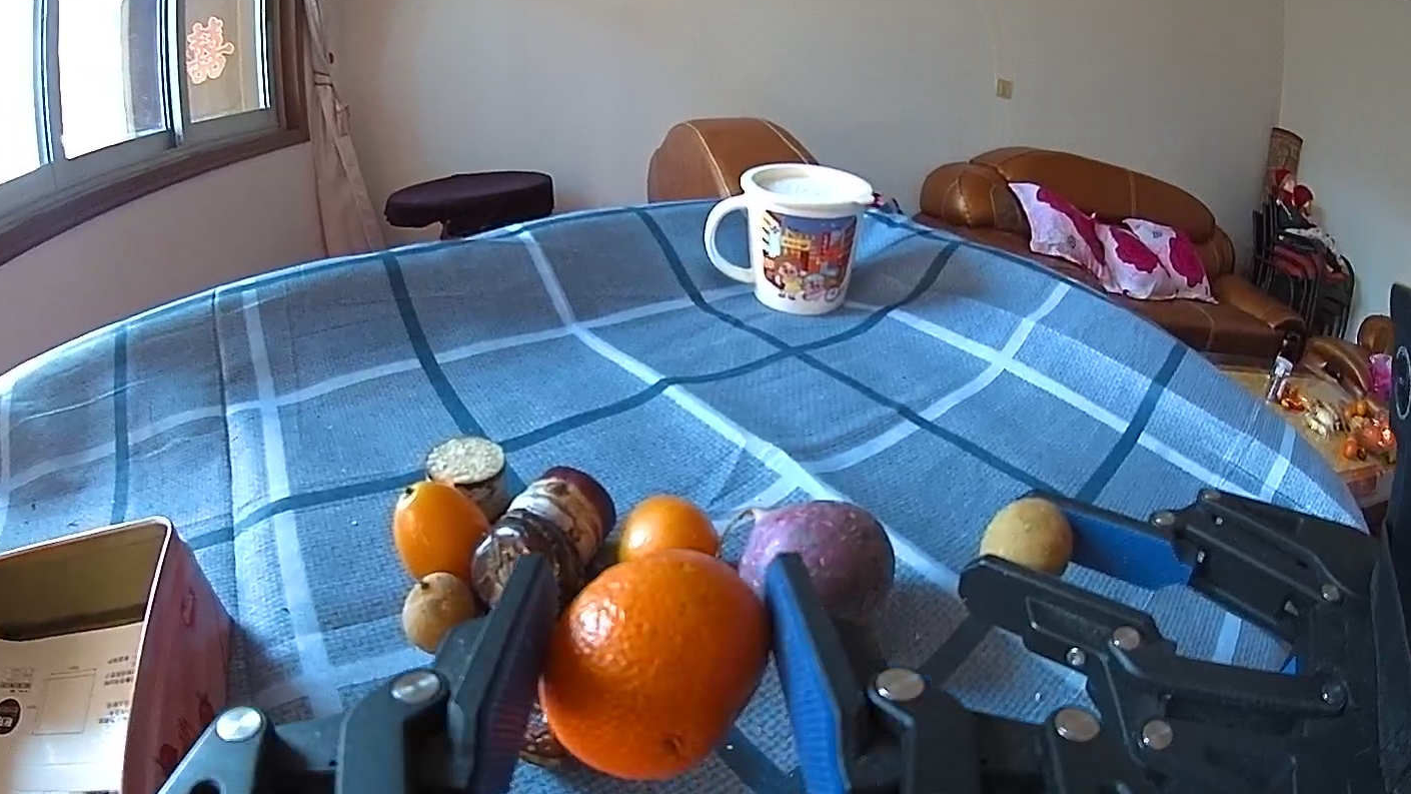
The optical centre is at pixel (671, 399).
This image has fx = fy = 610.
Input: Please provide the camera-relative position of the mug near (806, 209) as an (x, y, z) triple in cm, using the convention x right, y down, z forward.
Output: [10.0, -13.8, 39.1]
